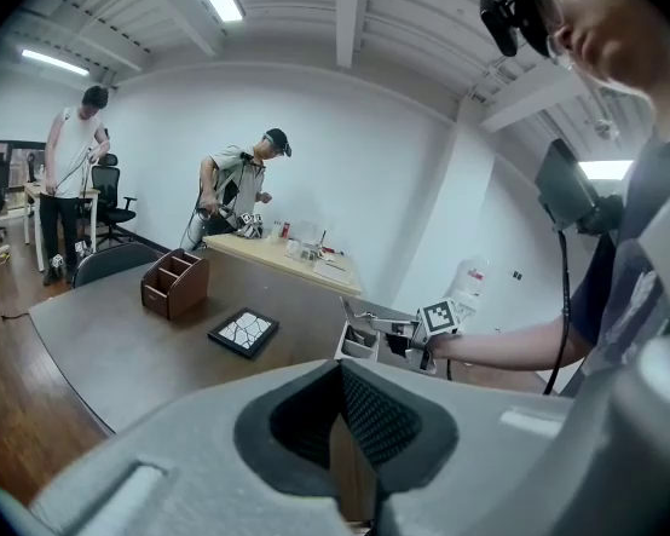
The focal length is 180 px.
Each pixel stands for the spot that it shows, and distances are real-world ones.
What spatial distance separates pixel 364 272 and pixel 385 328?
5.627 ft

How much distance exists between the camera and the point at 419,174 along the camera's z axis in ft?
5.899

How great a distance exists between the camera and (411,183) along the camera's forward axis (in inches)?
71.90

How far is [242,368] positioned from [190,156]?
2690 millimetres

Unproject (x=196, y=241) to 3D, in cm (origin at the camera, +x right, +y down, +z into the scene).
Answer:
(-108.3, -21.4, 123.9)

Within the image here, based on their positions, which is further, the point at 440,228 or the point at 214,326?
the point at 440,228

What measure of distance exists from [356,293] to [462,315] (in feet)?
5.500

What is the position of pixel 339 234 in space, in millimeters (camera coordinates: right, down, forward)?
(45, -373, 1980)

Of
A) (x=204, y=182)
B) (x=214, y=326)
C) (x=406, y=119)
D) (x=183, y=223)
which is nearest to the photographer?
(x=214, y=326)

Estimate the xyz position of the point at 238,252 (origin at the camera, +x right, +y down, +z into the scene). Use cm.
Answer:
(-55.9, -9.4, 99.7)

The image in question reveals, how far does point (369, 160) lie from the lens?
177.2 cm

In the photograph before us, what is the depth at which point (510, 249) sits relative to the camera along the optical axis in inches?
77.23

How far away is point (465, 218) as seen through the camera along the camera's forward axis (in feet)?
5.481

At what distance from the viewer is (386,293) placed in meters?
2.163

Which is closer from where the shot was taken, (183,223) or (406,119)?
(406,119)

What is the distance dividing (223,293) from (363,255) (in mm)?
1664

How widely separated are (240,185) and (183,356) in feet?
4.149

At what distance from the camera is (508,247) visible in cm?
195.7

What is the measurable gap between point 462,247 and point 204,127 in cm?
336.0

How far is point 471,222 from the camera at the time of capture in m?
1.677

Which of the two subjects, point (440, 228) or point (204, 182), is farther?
point (440, 228)

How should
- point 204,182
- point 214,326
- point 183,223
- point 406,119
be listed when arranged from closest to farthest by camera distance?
1. point 214,326
2. point 204,182
3. point 406,119
4. point 183,223

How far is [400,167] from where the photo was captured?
5.848ft
